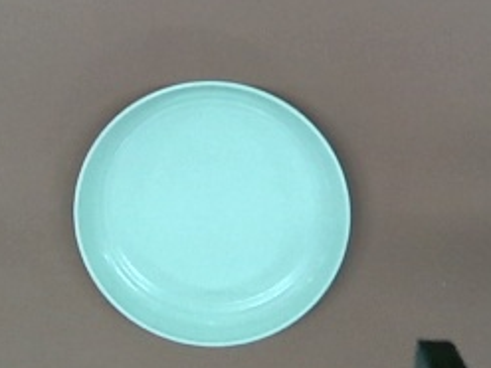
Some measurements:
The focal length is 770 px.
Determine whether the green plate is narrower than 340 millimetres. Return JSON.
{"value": true}

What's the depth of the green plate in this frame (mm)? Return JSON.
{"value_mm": 567}

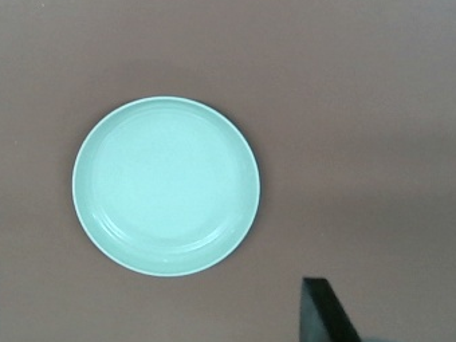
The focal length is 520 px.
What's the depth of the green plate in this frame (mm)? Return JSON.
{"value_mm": 566}

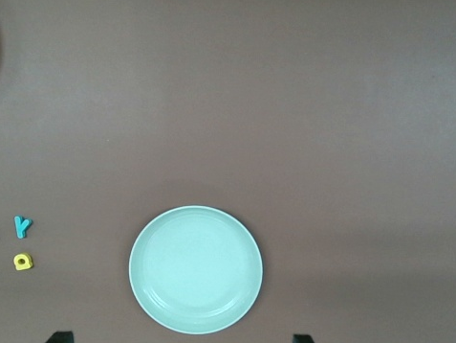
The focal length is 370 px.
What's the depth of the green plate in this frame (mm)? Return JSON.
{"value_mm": 567}

